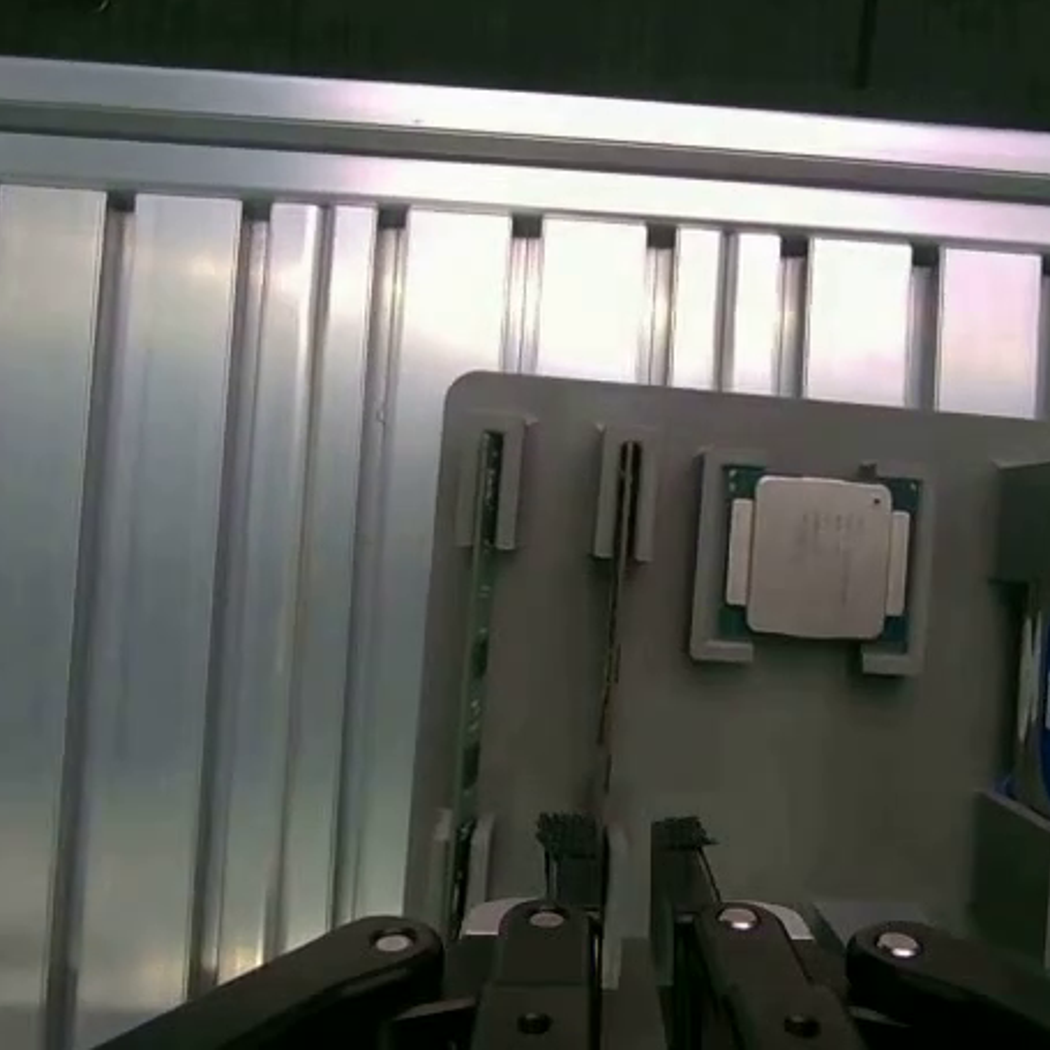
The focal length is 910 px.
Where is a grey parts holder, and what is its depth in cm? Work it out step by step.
Pixel: (836, 771)
Opposite edges: (425, 640), (1016, 689)
Size in the image = √((1016 − 425)² + (689 − 640)²) = 593 px
Physical size ≈ 16.9 cm
Distance from the camera = focal length × physical size / size in the image = 910 × 16.9 / 593 = 25.9 cm
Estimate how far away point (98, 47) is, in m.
1.103
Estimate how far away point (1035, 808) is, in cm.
24.0
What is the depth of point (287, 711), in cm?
26.0
